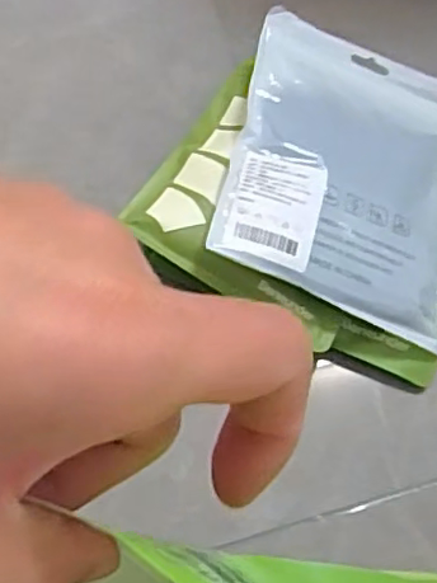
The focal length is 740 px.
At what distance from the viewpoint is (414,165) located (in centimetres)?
49.1

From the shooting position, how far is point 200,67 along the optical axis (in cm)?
56.4

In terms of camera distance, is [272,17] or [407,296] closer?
[407,296]

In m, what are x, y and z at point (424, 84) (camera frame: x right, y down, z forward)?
(0.150, -0.151, 0.537)

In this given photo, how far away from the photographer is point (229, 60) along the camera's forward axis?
558 mm

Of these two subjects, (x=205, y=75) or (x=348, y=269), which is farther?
(x=205, y=75)

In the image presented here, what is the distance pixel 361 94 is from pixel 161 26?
17.5cm

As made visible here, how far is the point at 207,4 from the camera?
57.7 centimetres

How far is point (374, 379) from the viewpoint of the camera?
1.472 feet

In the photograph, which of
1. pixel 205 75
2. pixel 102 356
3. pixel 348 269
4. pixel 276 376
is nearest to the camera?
pixel 102 356

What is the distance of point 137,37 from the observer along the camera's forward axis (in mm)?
574

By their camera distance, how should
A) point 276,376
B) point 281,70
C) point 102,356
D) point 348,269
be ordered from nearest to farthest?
point 102,356
point 276,376
point 348,269
point 281,70

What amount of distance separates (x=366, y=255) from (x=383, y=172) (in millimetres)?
66

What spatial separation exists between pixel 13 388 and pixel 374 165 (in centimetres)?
39.6

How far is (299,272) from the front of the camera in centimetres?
42.1

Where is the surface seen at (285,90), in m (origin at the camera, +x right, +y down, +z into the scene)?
(0.044, -0.131, 0.479)

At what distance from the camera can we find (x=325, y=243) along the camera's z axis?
0.432 m

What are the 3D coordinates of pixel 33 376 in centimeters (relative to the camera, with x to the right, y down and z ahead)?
(-2.8, 1.3, 11.0)

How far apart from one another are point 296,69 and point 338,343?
18.9cm

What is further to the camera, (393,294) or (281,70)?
(281,70)

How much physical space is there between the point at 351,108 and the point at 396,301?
5.56 inches

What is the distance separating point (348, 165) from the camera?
464 millimetres

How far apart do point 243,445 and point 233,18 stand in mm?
480
